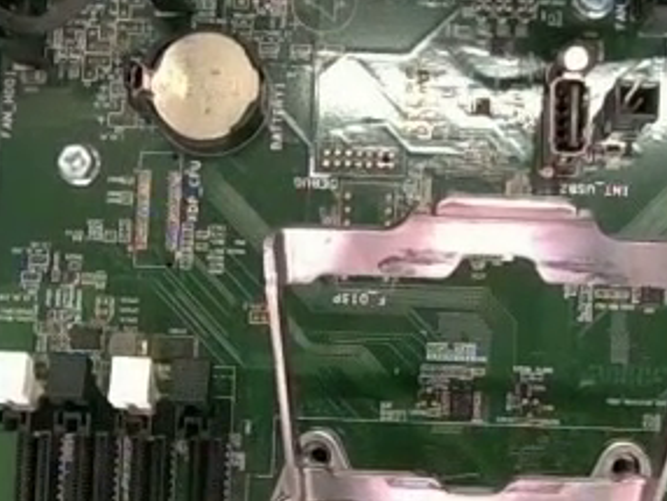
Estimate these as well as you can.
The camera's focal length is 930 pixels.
Compute the depth of the surface at (584, 15) in camera coordinates. Report lengths in m. Answer in JSON.
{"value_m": 0.174}
how far the motherboard @ (145, 234) from the surface at (332, 36)
Report lengths in m. Answer in JSON.
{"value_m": 0.051}
Compute the depth of the motherboard @ (145, 234) in camera coordinates. Report lengths in m. Answer in JSON.
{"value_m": 0.175}
